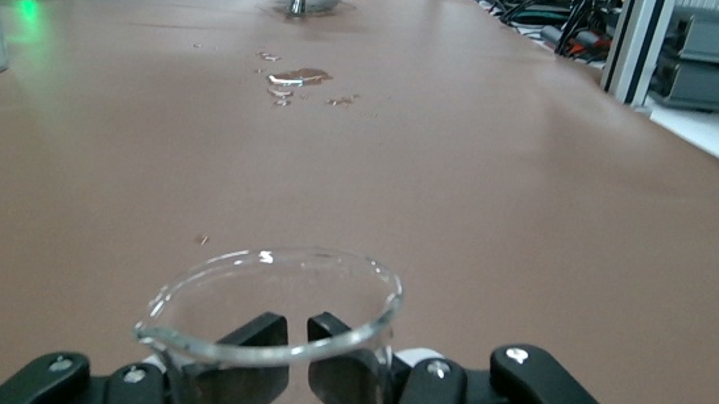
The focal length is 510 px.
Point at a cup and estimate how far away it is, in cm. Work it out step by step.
Location: (266, 350)
Endpoints: (153, 348), (390, 348)
Apparent size = 390 - 153 = 237 px
Physical size ≈ 5.3 cm
Distance from the camera = focal length * physical size / apparent size = 510 * 5.3 / 237 = 11.4 cm
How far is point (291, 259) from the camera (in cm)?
29.0
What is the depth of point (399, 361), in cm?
12.1
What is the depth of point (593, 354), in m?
0.254
